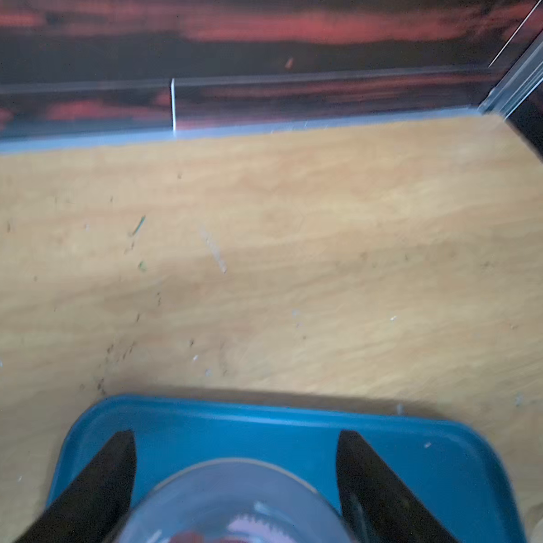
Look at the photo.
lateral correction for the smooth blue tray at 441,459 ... right
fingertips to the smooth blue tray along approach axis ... 0.078 m
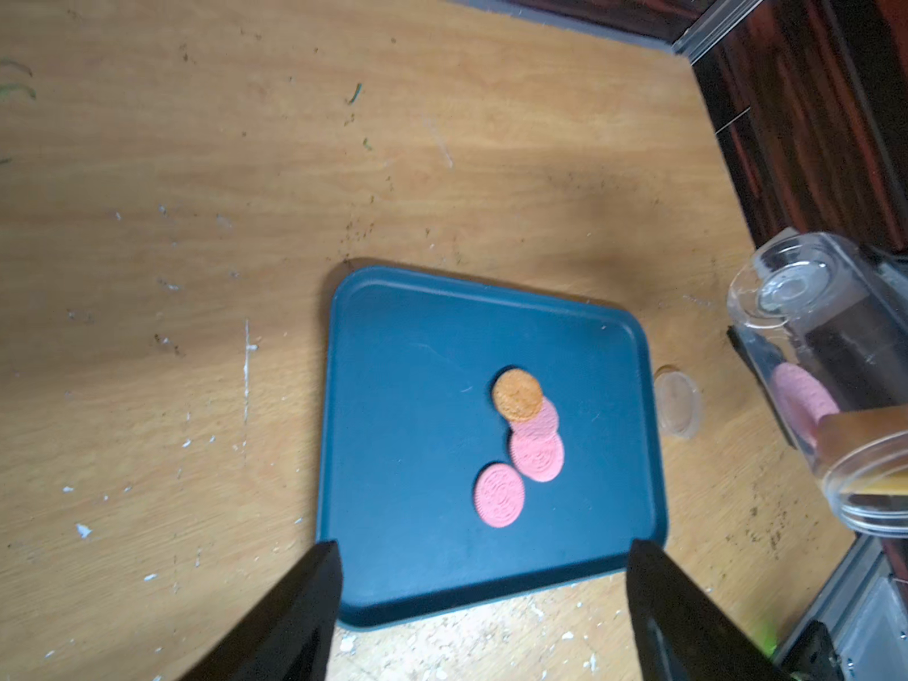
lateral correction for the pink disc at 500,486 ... right
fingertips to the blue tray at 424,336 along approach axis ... 0.205 m
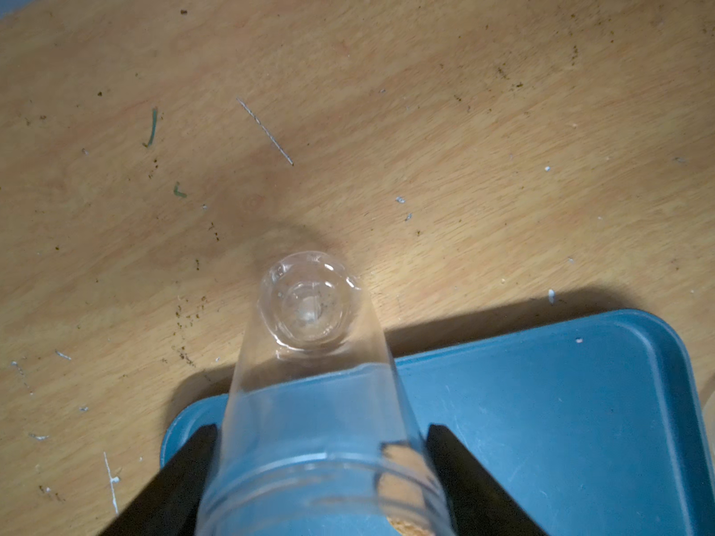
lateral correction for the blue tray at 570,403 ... right
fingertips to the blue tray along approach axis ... 0.064 m
